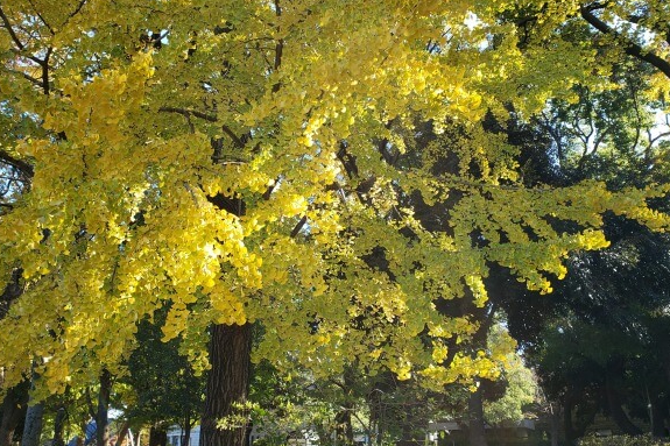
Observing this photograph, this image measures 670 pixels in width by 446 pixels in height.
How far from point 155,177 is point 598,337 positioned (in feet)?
58.7

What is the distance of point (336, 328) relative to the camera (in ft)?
20.1

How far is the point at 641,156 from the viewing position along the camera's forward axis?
17.2 meters

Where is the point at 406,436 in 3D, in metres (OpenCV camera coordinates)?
(0.88, 2.64, 6.29)

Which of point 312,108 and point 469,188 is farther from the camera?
point 469,188

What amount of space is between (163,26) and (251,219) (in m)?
2.59

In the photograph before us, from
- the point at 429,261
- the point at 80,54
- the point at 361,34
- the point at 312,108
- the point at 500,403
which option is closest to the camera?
the point at 361,34

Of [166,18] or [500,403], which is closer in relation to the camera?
[166,18]

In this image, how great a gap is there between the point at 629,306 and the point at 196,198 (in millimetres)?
16218

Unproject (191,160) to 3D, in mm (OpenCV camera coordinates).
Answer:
(-913, -401, 3278)

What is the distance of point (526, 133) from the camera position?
15.1 m

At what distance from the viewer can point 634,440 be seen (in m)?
13.5

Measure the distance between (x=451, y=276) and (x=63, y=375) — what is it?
3.72 metres

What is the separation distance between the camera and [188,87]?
16.2 ft

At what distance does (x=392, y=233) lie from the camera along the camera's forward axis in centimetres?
612

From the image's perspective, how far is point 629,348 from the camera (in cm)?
1800

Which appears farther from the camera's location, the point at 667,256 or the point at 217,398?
the point at 667,256

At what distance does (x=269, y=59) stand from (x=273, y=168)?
3112 millimetres

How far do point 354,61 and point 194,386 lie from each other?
13.3 m

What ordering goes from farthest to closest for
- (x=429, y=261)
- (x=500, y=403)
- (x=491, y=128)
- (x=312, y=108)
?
(x=500, y=403) > (x=491, y=128) > (x=429, y=261) > (x=312, y=108)

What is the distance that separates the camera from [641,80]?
14465 millimetres

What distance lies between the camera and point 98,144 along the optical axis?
2.87 m

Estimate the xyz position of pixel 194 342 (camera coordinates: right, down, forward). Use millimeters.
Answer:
(-1707, 1454, 6203)
